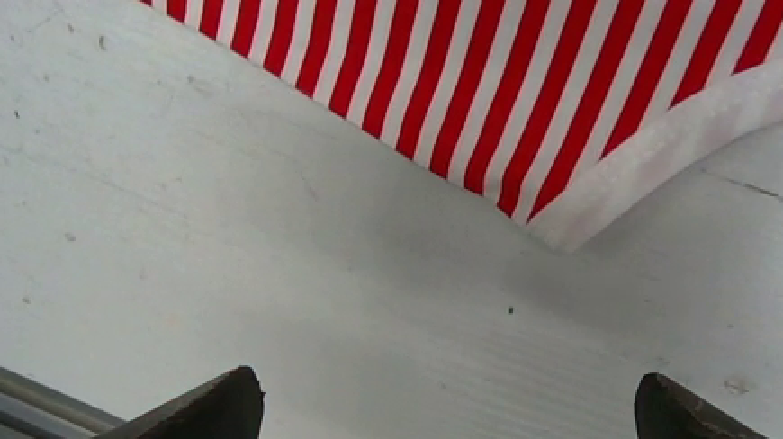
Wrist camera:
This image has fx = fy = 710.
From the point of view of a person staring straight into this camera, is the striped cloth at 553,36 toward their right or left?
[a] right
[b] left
b
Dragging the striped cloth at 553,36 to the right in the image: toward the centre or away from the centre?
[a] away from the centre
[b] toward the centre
a
